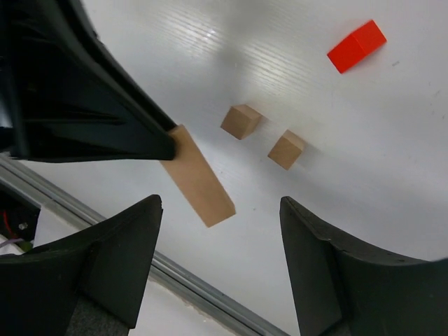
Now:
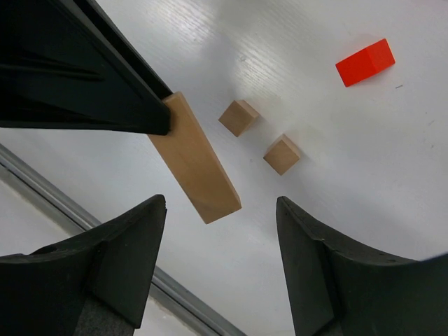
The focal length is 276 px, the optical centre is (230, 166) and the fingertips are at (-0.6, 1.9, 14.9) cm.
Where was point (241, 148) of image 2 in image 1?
[245, 150]
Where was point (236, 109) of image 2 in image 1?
[235, 114]
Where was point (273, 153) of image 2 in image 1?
[276, 150]
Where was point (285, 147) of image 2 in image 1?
[287, 142]
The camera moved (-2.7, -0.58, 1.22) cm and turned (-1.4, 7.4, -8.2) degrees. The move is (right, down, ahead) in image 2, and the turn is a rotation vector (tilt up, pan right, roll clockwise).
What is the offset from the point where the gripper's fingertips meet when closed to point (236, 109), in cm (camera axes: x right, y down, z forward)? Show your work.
Same point in image 1: (235, 114)
Lens distortion: small
With the camera's turn undone = (235, 114) rotated by (1.4, -7.4, 8.2) degrees = (207, 105)
Disparity in x = 207 - 236 = -29 px
Pixels from centre = 207 - 230 = -23 px
Depth = (focal length · move right - pixels from centre · move ahead) / disparity = (276 · (-2.7) - (-23) · 1.22) / (-29) = (-745.2 - (-28.06)) / (-29) = -717.14 / (-29) = 24.7 cm
Right of the camera = (x - centre x) · depth / focal length = (236 - 230) · 24.7 / 276 = 0.5 cm
Down from the camera = (y - centre y) · depth / focal length = (109 - 166) · 24.7 / 276 = -5.1 cm
Offset = (right, down, depth) - fingertips = (0.5, -5.1, 24.7) - (-0.6, 1.9, 14.9) = (1.1, -7.0, 9.8) cm
If I closed now, would that point be between the fingertips? no
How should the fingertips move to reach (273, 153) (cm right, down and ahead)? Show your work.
Same point in image 1: (276, 150)
Lens distortion: small
With the camera's turn undone = (276, 150) rotated by (1.4, -7.4, 8.2) degrees = (242, 148)
Disparity in x = 242 - 273 = -31 px
Pixels from centre = 242 - 230 = 12 px
Depth = (focal length · move right - pixels from centre · move ahead) / disparity = (276 · (-2.7) - 12 · 1.22) / (-31) = (-745.2 - 14.64) / (-31) = -759.84 / (-31) = 24.5 cm
Right of the camera = (x - centre x) · depth / focal length = (273 - 230) · 24.5 / 276 = 3.8 cm
Down from the camera = (y - centre y) · depth / focal length = (153 - 166) · 24.5 / 276 = -1.2 cm
Offset = (right, down, depth) - fingertips = (3.8, -1.2, 24.5) - (-0.6, 1.9, 14.9) = (4.4, -3.1, 9.6) cm
If I closed now, would that point be between the fingertips? no
